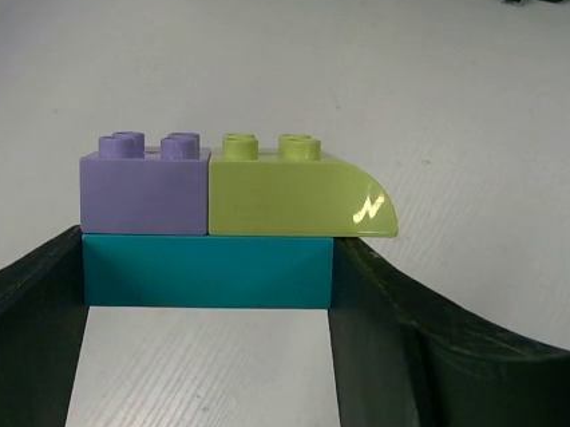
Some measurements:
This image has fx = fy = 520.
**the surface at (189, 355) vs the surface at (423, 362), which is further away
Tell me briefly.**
The surface at (189, 355) lies farther out.

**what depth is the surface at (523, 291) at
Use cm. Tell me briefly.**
Approximately 29.6 centimeters.

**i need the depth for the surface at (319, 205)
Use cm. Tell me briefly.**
Estimated at 13.0 centimeters.

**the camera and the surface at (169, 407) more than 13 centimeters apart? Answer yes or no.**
yes

